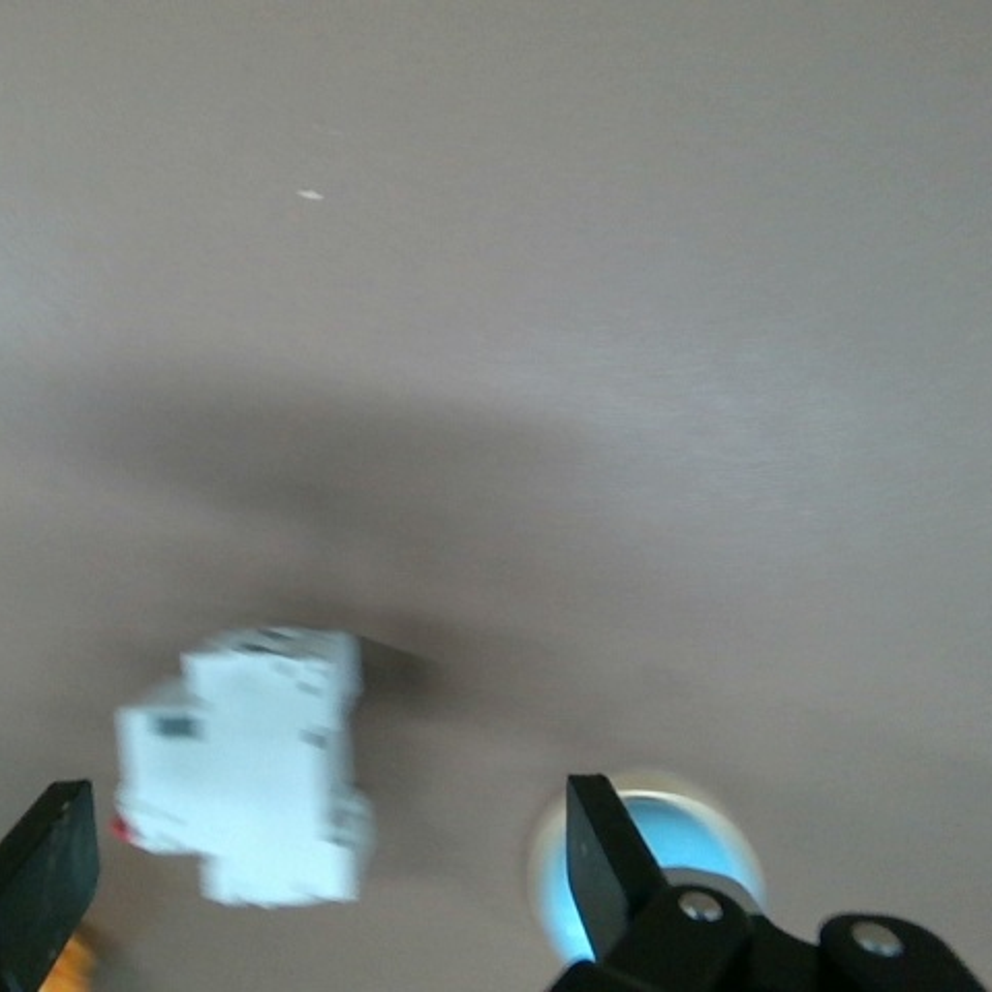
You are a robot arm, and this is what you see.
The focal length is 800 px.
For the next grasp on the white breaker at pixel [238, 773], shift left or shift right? The white breaker at pixel [238, 773]? left.
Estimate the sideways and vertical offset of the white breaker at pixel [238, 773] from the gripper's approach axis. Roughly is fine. The gripper should go 3 cm to the left and 3 cm down.
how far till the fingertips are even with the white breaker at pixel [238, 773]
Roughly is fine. 7 cm along the approach axis.
